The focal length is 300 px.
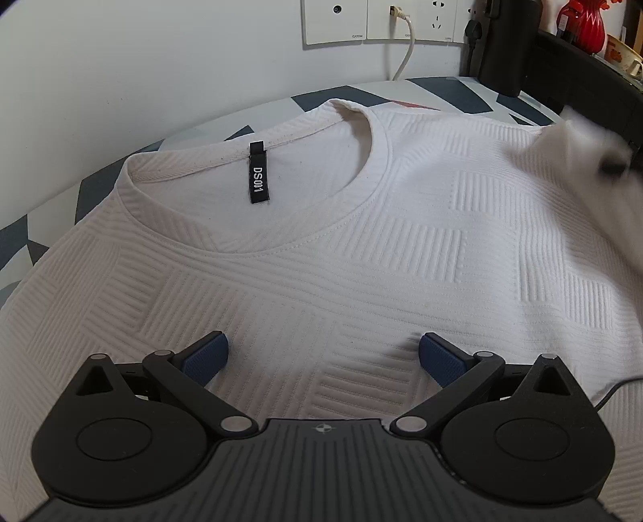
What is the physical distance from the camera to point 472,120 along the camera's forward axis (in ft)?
0.918

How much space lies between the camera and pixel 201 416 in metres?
0.062

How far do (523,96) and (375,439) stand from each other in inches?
23.91

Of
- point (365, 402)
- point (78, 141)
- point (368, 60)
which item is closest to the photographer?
point (365, 402)

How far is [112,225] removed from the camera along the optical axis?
195 millimetres

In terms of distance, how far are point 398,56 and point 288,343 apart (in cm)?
41.9

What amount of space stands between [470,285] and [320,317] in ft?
0.307

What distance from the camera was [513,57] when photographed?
32.4cm

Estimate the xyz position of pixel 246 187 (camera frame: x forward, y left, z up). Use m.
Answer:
(0.222, 0.058, 0.060)

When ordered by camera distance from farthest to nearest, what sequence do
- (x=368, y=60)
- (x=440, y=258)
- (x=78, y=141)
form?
(x=368, y=60) > (x=78, y=141) > (x=440, y=258)

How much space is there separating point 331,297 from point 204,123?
26.6cm

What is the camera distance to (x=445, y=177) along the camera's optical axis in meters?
0.225

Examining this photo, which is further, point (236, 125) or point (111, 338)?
point (236, 125)

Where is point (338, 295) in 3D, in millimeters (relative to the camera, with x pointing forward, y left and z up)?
(167, -9, -17)

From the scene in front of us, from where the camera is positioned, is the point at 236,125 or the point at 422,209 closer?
the point at 422,209

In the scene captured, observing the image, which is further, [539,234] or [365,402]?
[539,234]

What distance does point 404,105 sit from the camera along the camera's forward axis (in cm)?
31.7

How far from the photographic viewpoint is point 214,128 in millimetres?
291

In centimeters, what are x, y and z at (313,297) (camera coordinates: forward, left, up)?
(16.6, 0.5, -1.8)

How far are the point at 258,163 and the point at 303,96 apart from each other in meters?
0.159

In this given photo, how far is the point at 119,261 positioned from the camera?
0.178m

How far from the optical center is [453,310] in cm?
15.9

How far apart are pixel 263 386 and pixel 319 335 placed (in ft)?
0.128
